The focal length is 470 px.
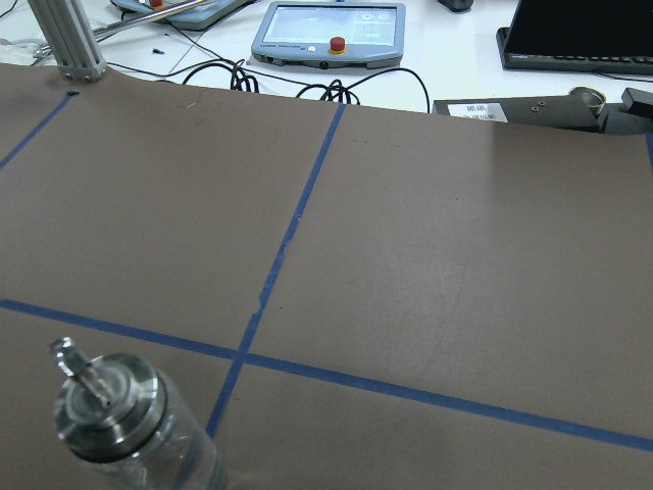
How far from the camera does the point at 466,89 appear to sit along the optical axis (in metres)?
0.86

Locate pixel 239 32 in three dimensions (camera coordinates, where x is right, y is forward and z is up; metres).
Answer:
(-0.190, 1.015, 0.455)

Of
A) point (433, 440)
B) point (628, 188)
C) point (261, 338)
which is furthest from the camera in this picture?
point (628, 188)

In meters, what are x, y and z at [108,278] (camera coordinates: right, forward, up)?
(-0.226, 0.487, -0.036)

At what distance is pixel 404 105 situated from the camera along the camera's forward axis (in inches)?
32.94

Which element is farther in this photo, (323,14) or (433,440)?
(323,14)

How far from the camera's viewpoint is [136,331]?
44.7cm

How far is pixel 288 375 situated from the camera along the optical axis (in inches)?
16.36

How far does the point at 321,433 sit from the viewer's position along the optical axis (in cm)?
38.4

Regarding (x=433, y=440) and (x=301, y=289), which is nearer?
(x=433, y=440)

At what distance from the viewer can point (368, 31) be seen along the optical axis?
94.8cm

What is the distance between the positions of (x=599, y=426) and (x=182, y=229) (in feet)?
1.45

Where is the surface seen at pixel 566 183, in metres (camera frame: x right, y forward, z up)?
(0.284, 0.560, 0.071)

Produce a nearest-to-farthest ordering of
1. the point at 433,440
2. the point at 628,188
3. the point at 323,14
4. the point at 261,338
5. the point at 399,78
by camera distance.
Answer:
the point at 433,440, the point at 261,338, the point at 628,188, the point at 399,78, the point at 323,14

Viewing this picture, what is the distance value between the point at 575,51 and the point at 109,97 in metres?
0.67

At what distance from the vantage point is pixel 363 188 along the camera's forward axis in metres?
0.56

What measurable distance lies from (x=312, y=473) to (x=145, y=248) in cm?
29.2

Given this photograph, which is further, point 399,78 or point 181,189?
point 399,78

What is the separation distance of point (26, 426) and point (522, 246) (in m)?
0.49

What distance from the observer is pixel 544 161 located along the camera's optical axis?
0.58 meters

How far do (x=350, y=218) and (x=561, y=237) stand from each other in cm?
22.9

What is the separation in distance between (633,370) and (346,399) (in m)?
0.25

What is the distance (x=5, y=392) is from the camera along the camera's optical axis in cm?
41.0
